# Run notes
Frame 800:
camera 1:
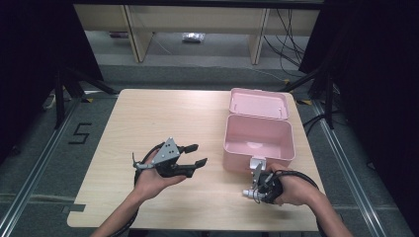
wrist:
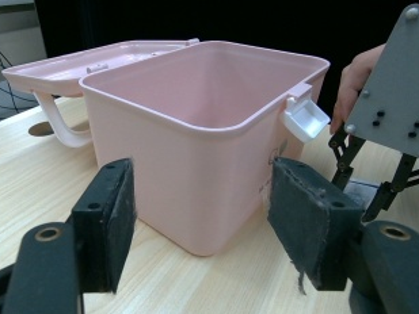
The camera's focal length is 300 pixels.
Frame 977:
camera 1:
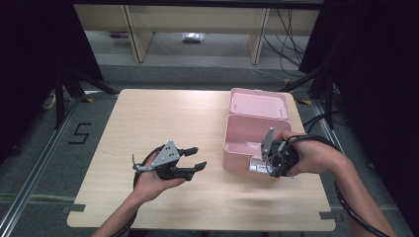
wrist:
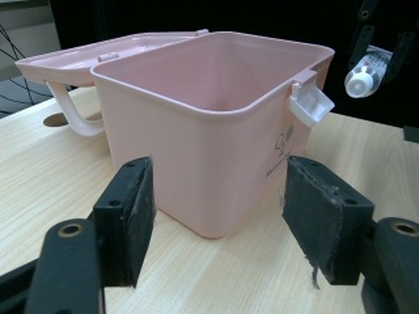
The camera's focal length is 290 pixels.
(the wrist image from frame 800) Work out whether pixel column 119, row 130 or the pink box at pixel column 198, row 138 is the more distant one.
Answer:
Pixel column 119, row 130 is the farther one.
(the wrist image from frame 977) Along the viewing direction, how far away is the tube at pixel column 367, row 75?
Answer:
Somewhere near 19.9cm.
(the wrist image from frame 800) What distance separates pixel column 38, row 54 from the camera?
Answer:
Roughly 145.4cm.
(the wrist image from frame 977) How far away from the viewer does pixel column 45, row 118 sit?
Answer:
I'd estimate 43.4cm.
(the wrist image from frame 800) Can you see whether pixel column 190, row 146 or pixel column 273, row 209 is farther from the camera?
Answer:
Pixel column 190, row 146.
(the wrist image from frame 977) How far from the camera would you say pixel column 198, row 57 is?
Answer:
Around 36.5cm.
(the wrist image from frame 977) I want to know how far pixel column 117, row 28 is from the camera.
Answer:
Roughly 132.3cm from the viewpoint.
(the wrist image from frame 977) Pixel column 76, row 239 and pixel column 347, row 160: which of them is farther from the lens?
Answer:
Pixel column 347, row 160.
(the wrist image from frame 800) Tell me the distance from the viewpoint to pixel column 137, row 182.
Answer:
24.8cm from the camera.
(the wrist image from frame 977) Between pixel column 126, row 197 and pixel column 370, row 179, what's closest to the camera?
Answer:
Pixel column 126, row 197 is in front.
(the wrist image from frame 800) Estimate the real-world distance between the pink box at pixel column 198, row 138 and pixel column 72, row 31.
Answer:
approx 138.0cm
